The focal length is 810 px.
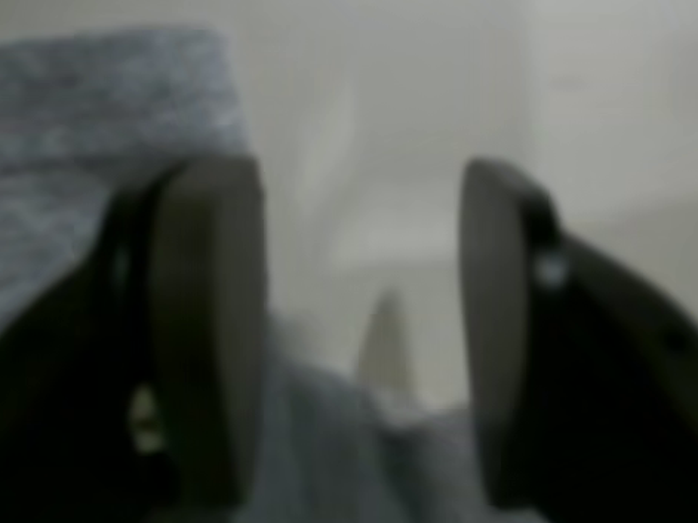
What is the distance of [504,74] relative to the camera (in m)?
0.139

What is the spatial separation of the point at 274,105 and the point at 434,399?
0.188ft

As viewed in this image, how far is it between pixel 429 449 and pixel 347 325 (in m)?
0.026

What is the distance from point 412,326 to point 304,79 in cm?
4.6

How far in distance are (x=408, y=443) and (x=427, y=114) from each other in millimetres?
57

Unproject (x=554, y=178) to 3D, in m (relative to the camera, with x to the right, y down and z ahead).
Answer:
(0.036, -0.014, 0.142)

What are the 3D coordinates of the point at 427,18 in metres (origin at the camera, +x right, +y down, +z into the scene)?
(0.013, -0.041, 0.137)

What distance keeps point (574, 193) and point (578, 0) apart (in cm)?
3.3

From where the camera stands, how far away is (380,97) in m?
0.137

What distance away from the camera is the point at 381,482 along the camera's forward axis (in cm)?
14.0

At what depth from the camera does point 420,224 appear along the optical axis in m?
0.140

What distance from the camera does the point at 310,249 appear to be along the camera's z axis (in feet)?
0.452

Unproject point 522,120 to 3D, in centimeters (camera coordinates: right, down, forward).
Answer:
(3.0, -2.4, 14.0)

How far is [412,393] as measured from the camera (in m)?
0.142

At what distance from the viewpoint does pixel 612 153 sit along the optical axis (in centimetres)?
14.3

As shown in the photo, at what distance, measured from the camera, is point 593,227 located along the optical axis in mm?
143

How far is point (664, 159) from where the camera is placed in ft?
0.472

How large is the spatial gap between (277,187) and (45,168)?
0.124 feet
